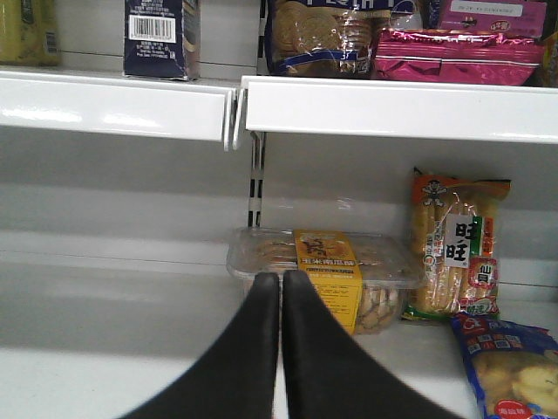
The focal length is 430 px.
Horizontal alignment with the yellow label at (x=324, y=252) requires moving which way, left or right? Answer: Right.
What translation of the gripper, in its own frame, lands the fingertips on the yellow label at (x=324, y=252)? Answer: Right 6.1 cm, down 19.4 cm, forward 38.5 cm.
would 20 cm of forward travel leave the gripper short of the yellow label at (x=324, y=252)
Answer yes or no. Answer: Yes.
